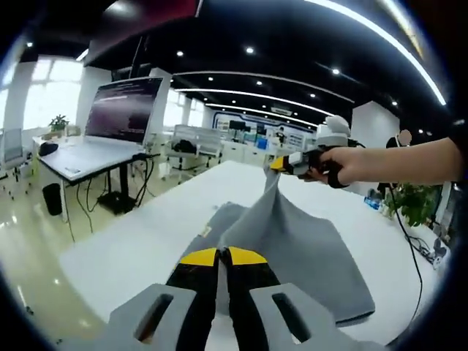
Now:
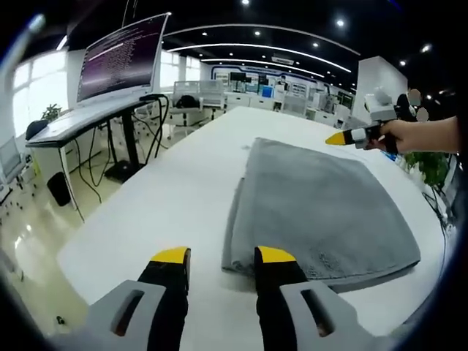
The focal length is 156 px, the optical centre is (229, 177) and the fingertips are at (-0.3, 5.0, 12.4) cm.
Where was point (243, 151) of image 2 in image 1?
[211, 211]
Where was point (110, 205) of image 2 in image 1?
[103, 236]
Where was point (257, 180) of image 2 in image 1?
[211, 238]
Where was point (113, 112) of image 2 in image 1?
[112, 166]
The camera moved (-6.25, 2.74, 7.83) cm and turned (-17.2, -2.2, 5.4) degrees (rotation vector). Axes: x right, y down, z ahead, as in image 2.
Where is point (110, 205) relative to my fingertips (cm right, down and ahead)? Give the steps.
Match in image 1: (103, 236)
Lens distortion: too large to triangulate
Depth ≈ 16.8 cm
Right of the camera ≈ -16.7 cm
Down from the camera ≈ 3.8 cm
Offset = (right, down, depth) − fingertips = (-16.7, 3.8, 16.8) − (-0.3, 5.0, 12.4) = (-16.4, -1.2, 4.4) cm
Between the fingers? no
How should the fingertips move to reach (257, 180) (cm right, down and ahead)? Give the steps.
Match in image 1: (211, 238)
Lens distortion: small
Corrected for the turn = (211, 238) rotated by (17.2, 2.2, -5.4) degrees = (221, 189)
Parallax in x = 221 − 257 = -36 px
Pixels from centre = 221 − 229 = -8 px
Depth = (focal length × move right − pixels from centre × move ahead) ÷ parallax = (156 × (-6.25) − (-8) × 7.83) ÷ (-36) = (-975 − (-62.64)) ÷ (-36) = -912.36 ÷ (-36) = 25.3 cm
Right of the camera = (x − centre x) × depth ÷ focal length = (257 − 229) × 25.3 ÷ 156 = 4.5 cm
Down from the camera = (y − centre y) × depth ÷ focal length = (180 − 177) × 25.3 ÷ 156 = 0.5 cm
Offset = (right, down, depth) − fingertips = (4.5, 0.5, 25.3) − (-0.3, 5.0, 12.4) = (4.8, -4.5, 12.9) cm
Between the fingers? no
